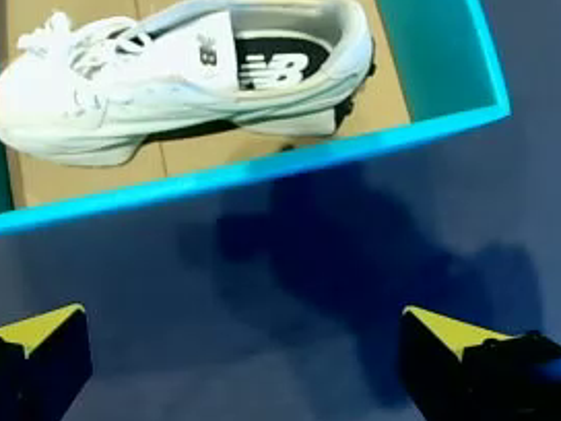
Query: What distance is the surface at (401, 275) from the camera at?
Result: 36.4 centimeters
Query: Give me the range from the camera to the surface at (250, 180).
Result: 21.4 centimeters
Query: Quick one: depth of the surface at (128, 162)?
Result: 33.7 centimeters
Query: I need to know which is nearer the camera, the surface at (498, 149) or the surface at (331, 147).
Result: The surface at (331, 147)
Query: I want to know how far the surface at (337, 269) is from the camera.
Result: 35.9 centimeters
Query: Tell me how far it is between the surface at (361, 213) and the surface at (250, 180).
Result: 16.8 centimeters
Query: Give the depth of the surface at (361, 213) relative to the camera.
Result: 35.9 centimeters
